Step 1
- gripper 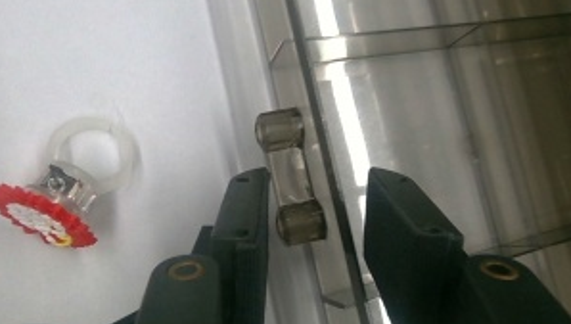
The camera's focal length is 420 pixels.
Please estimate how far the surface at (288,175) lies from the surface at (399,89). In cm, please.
Close to 6.0 cm.

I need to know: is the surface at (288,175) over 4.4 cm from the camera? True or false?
True.

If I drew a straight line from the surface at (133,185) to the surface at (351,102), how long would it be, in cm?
Best guess: 7.3 cm.

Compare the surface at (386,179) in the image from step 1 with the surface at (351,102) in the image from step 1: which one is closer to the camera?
It looks like the surface at (386,179) in the image from step 1 is nearer.

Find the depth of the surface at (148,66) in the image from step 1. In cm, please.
Close to 11.9 cm.

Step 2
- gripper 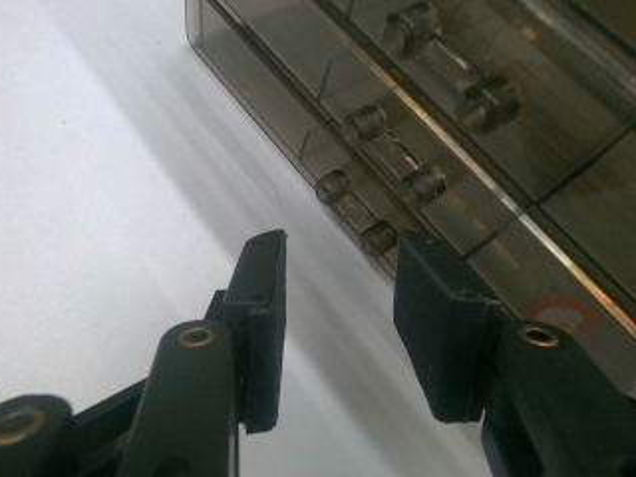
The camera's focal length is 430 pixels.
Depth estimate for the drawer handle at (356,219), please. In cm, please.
Approximately 16.2 cm.

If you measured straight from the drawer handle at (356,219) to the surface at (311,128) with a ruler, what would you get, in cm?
Roughly 3.8 cm.

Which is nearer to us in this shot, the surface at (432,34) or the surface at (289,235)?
The surface at (432,34) is closer to the camera.

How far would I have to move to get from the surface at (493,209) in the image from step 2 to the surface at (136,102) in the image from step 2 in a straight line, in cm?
Around 14.7 cm, point to point.

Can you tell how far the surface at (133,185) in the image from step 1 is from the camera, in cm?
11.1 cm.

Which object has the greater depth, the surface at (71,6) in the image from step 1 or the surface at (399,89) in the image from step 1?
The surface at (399,89) in the image from step 1 lies farther out.

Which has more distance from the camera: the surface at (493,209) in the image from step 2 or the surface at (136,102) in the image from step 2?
Farther: the surface at (136,102) in the image from step 2

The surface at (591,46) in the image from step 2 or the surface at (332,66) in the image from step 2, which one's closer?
Should be the surface at (591,46) in the image from step 2.

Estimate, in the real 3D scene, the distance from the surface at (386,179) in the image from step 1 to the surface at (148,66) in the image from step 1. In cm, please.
Approximately 7.5 cm.

